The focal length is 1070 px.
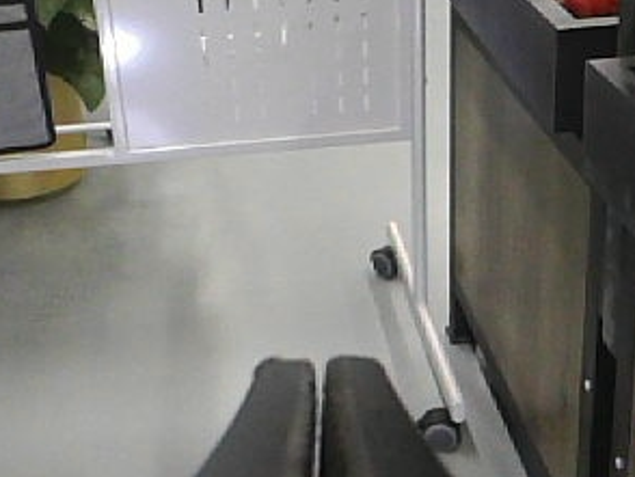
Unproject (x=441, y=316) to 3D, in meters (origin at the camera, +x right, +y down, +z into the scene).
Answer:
(0.214, 0.135, 1.869)

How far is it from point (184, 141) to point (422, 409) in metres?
0.546

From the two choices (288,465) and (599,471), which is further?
(599,471)

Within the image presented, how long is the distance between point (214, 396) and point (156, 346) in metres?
0.190

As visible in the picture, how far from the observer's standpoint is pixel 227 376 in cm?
177.0

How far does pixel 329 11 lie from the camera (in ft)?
5.010

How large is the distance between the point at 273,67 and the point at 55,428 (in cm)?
64.9

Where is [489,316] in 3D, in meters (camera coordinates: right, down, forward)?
(0.245, 0.112, 1.546)

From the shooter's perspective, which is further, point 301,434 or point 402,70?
point 402,70

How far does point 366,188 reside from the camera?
2403 millimetres

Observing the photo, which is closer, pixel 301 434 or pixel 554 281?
pixel 301 434

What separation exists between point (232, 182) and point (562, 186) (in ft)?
4.628

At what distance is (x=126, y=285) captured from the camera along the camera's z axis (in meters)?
2.060

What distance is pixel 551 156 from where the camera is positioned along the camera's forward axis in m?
1.159

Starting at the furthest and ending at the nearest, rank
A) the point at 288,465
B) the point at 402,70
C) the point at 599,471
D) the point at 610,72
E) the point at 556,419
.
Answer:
the point at 402,70 > the point at 556,419 > the point at 599,471 > the point at 610,72 > the point at 288,465

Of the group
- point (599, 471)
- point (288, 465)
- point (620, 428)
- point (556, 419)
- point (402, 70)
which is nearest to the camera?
point (288, 465)

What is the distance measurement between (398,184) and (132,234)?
0.601 meters

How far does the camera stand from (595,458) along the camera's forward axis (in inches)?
44.09

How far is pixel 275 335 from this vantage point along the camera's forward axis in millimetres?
1875

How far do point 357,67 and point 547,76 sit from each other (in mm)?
620

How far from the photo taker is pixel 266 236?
221.3 cm

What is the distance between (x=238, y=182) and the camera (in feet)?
8.089

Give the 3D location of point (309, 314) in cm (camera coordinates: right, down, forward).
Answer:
(-1.5, 13.5, 192.7)
